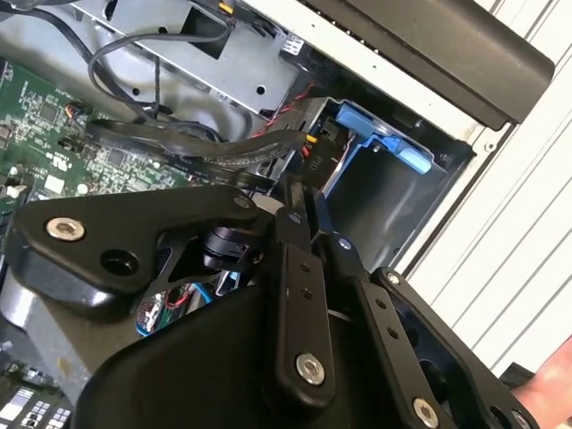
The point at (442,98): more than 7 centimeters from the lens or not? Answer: yes
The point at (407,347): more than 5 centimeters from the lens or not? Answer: yes
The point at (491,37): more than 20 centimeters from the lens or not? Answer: no
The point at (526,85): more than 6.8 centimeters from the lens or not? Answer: yes
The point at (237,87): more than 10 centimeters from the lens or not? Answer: yes
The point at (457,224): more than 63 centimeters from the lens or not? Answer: no
